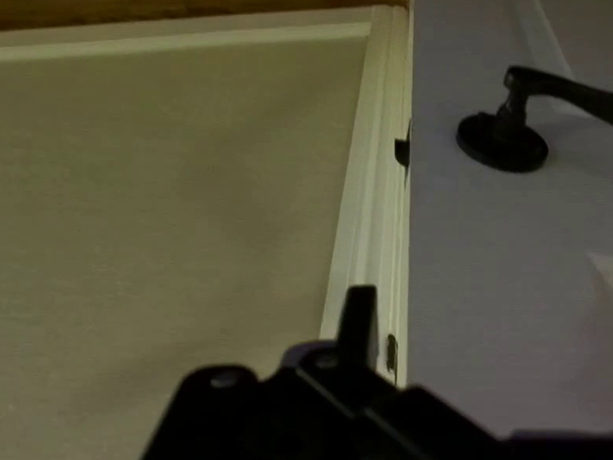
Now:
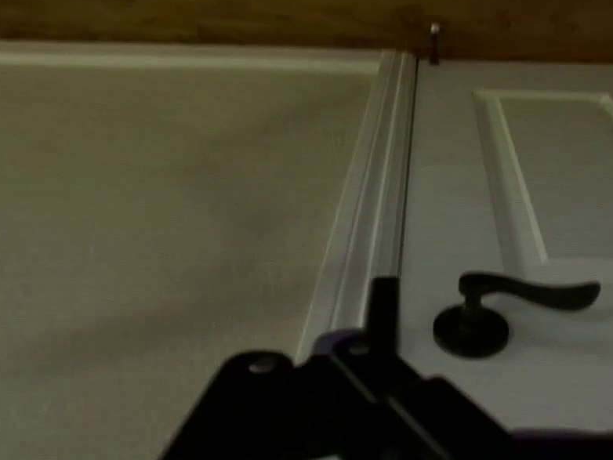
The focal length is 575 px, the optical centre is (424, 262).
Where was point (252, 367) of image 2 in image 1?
on the gripper
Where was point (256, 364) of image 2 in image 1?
on the gripper
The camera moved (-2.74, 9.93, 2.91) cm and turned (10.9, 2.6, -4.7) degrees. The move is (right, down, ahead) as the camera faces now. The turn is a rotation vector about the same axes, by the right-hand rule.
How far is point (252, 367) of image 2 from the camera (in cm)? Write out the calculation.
In image 1: it moves with the camera, so can't triangulate
Depth by eye: about 11.1 cm
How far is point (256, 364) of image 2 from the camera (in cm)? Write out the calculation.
In image 1: it moves with the camera, so can't triangulate
Depth by eye: about 11.3 cm
